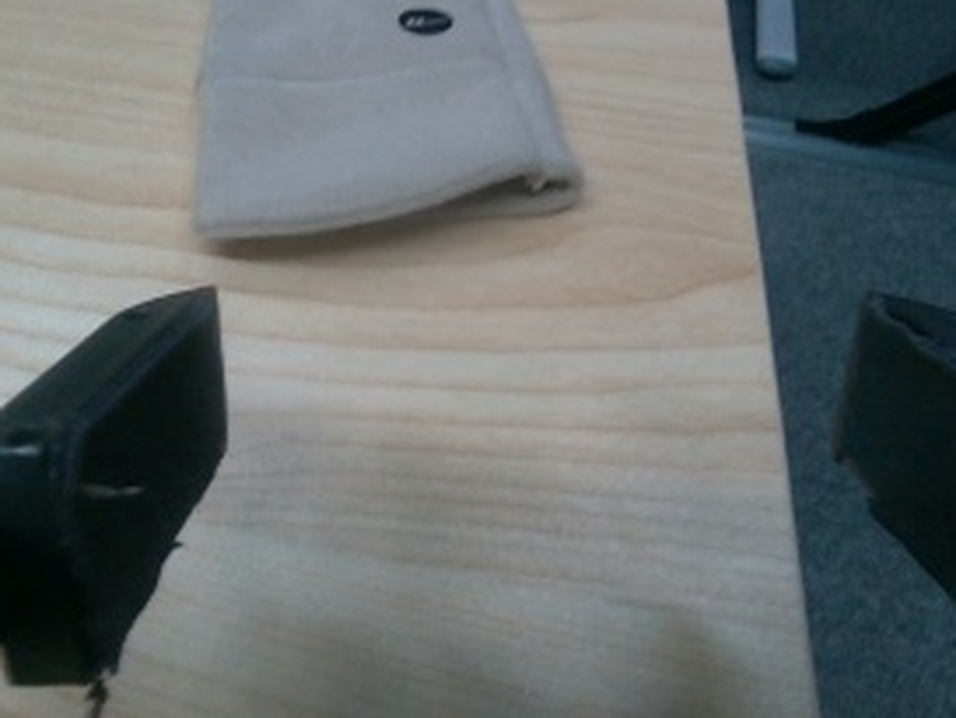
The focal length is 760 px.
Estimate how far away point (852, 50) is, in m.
1.400
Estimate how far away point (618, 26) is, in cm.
23.3
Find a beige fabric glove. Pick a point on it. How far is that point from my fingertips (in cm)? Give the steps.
Where the fingertips would meet: pixel (514, 341), depth ~ 11.2 cm
Beige fabric glove: pixel (379, 113), depth ~ 17.9 cm
Ahead = object depth - fingertip depth = 17.9 - 11.2 = 6.7 cm
Right of the fingertips ~ -2.6 cm
Down from the fingertips ~ -4.9 cm
Total distance = sqrt(ahead**2 + right**2 + down**2) = sqrt(6.7**2 + (-2.6)**2 + (-4.9)**2) = 8.7 cm
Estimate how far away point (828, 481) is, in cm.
81.9
